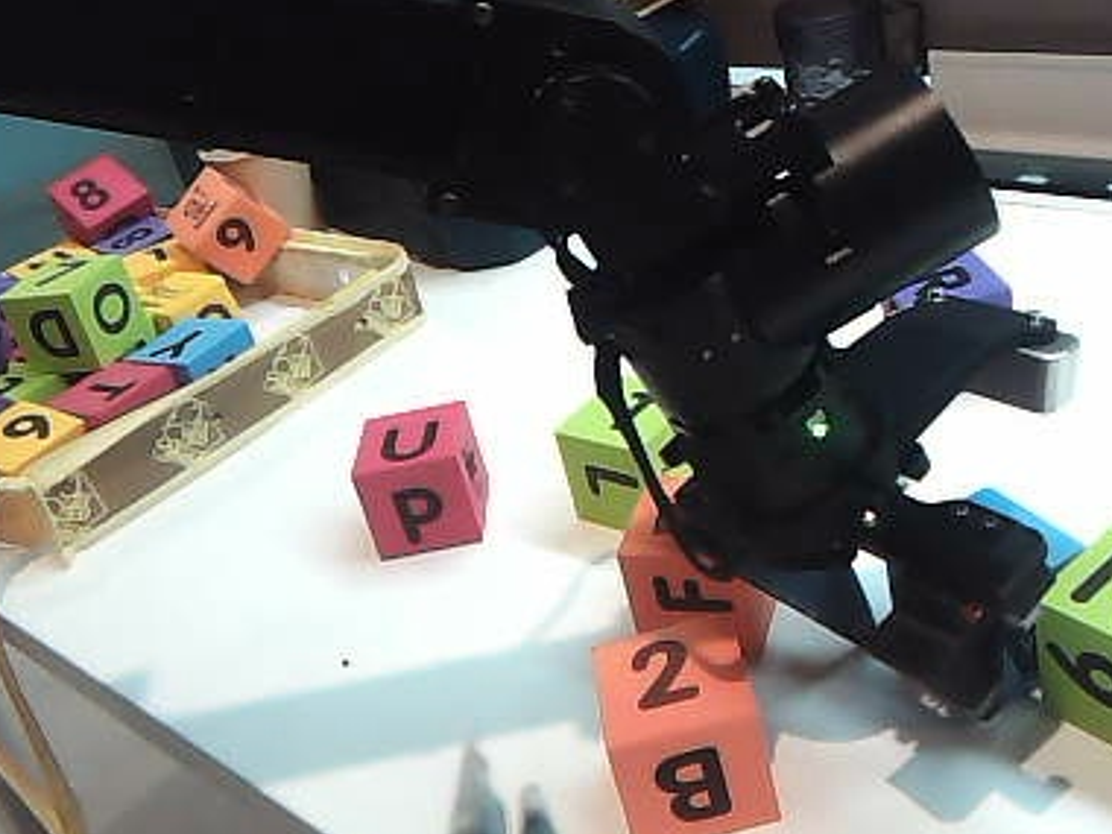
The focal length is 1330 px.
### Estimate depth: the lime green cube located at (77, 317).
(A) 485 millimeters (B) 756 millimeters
(B) 756 millimeters

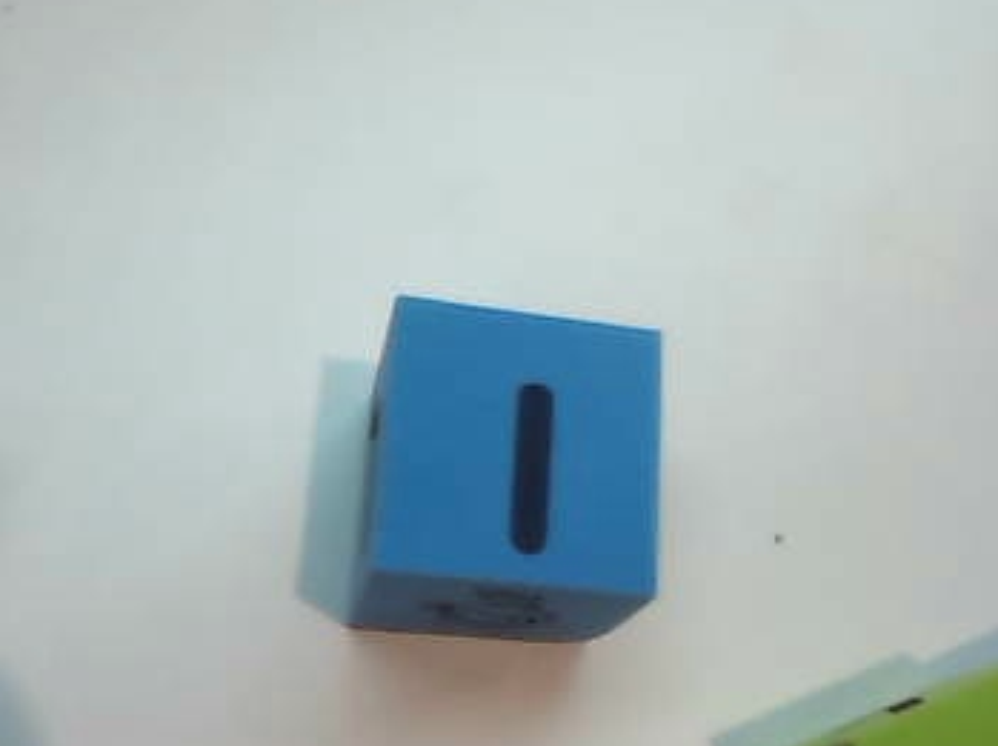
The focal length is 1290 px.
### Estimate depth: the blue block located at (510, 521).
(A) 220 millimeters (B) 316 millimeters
(A) 220 millimeters

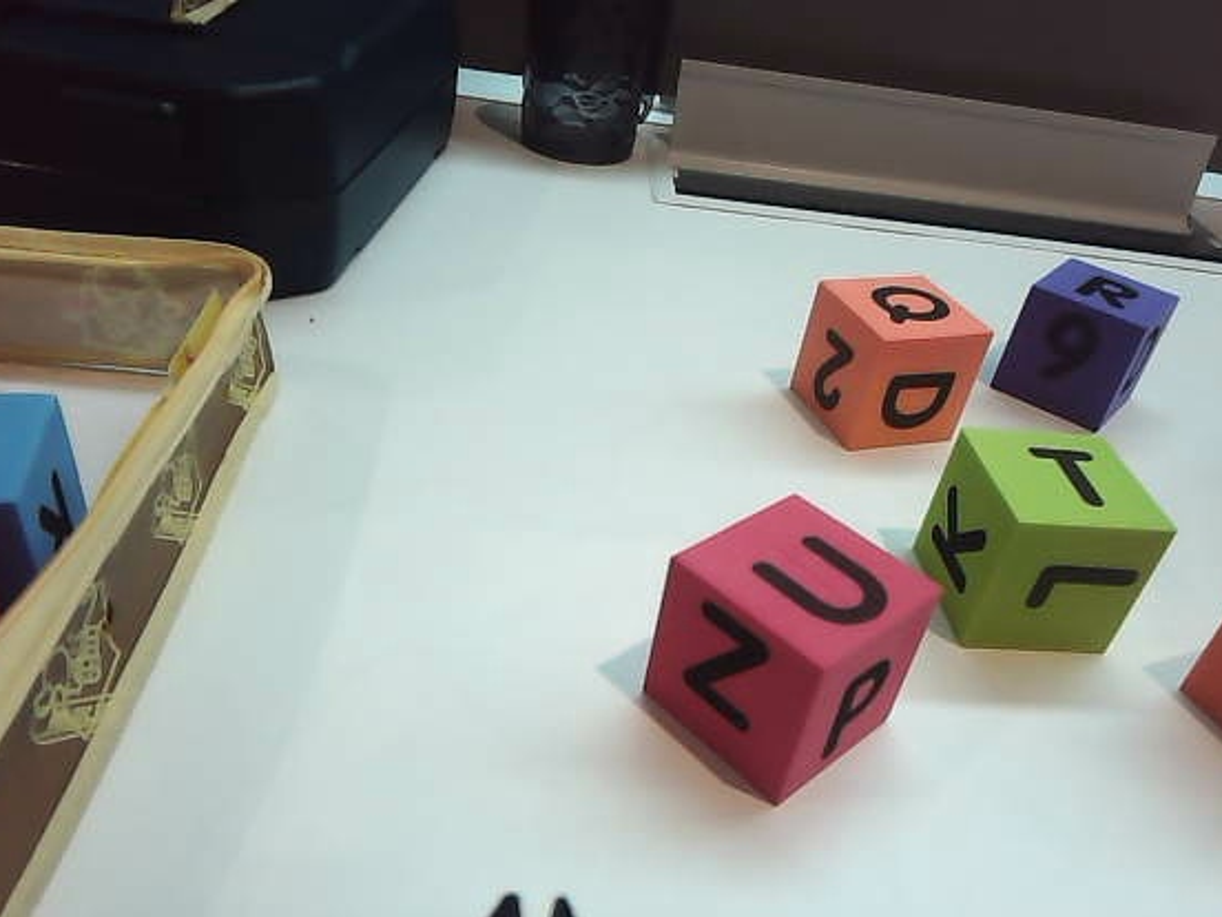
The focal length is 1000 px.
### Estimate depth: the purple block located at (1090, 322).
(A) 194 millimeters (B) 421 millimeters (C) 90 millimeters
(B) 421 millimeters

